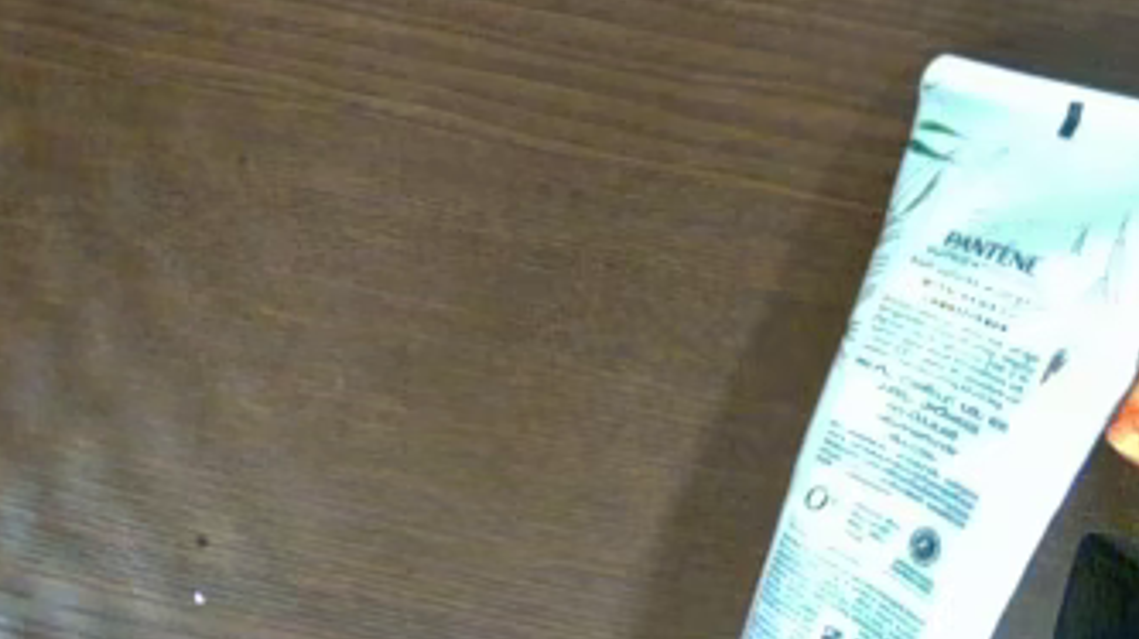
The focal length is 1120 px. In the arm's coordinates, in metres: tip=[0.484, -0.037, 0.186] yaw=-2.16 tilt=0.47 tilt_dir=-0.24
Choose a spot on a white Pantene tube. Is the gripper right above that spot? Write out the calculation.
White Pantene tube: at (1075, 189)
Where the gripper would land: (646, 330)
Offset right in the image ≈ 0.091 m
Offset up in the image ≈ 0.037 m
Image right, in the arm's axes = (cos(yaw), sin(yaw)) = (cos(-2.16), sin(-2.16)) = (-0.556, -0.831)
Image up, in the arm's axes = (-sin(yaw), cos(yaw)) = (0.831, -0.556)
Move = offset right · image right + offset up · image up = 0.091 · (-0.556, -0.831) + 0.037 · (0.831, -0.556) = (-0.020, -0.096) m
Goal = tip + move = (0.484, -0.037) + (-0.020, -0.096) = (0.464, -0.133) m
Length of the move = √((-0.020)² + (-0.096)²) = 0.098 m
Lined up (within 0.02 m)? 0.098 ≥ 0.02, so no
